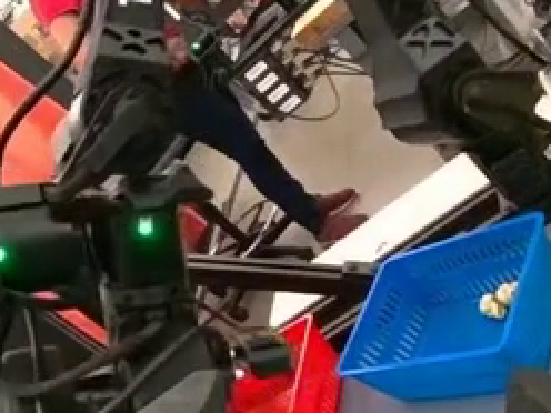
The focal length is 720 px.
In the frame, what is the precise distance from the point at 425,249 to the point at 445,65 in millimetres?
136

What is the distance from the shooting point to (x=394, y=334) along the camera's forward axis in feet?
1.821

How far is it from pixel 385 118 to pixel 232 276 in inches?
8.33

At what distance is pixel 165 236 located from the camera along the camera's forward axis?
438mm

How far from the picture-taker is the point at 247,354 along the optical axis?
1.613 ft

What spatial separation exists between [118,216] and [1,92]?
291.3 cm

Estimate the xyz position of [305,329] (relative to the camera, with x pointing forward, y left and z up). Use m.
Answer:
(0.636, -0.027, -0.110)

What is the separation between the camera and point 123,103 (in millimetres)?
416

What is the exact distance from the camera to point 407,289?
0.577 meters

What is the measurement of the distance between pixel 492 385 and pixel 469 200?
0.213 m

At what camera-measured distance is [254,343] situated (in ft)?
1.625

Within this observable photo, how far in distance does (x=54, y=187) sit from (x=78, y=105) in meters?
0.049

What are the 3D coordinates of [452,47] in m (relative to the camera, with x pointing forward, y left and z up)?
(0.502, -0.122, 0.108)

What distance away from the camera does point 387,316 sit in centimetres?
56.0

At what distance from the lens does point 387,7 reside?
50.0cm

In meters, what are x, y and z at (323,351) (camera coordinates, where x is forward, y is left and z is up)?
(0.611, -0.042, -0.125)

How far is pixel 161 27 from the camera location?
0.439 metres

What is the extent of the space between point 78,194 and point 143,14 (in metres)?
0.112
